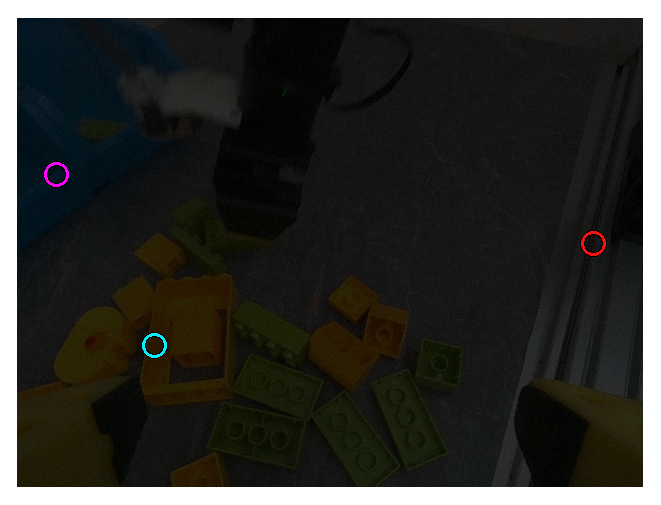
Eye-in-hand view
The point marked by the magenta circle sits 0.407 m from the gripper's fingertips.
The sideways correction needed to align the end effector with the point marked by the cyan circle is 0.139 m to the left.
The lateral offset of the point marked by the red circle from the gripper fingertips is 0.260 m to the right.
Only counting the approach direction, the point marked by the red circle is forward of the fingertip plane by 0.279 m.
